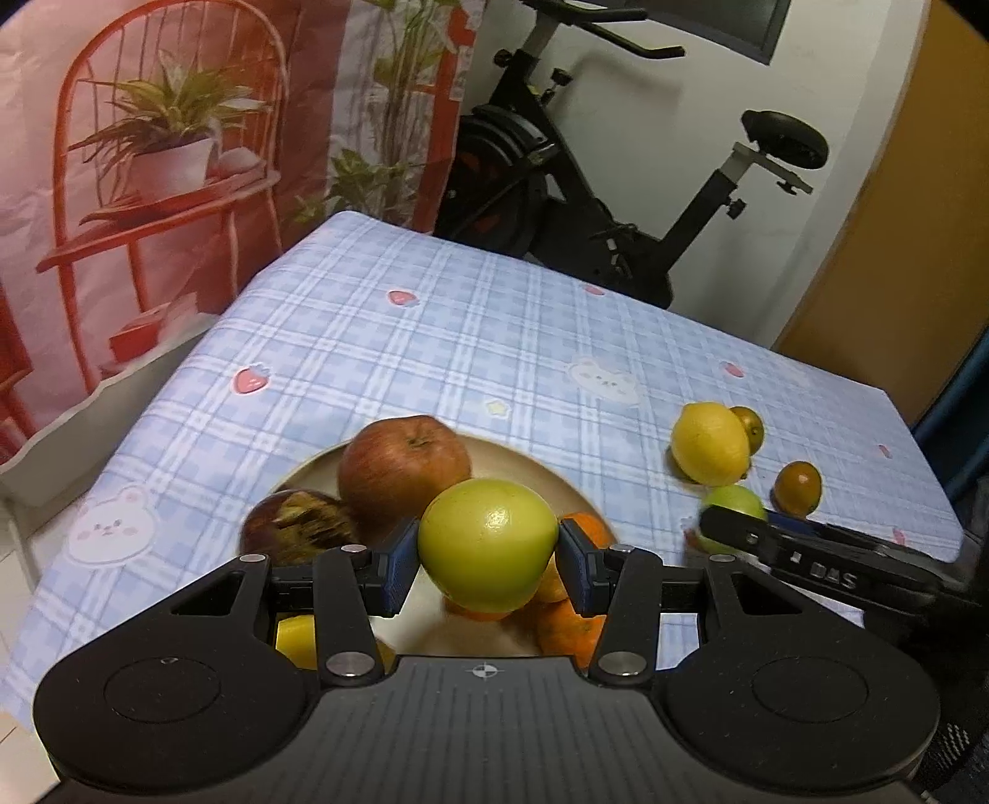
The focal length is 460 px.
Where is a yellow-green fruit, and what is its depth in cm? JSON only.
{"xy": [489, 542], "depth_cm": 12.8}
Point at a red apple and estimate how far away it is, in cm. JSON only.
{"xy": [400, 465], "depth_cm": 19.4}
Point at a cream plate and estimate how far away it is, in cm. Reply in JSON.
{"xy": [322, 467], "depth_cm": 22.3}
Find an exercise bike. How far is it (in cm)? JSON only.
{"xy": [581, 187], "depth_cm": 101.5}
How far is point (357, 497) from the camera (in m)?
0.193
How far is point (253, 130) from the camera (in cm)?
58.6
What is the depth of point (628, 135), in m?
1.119
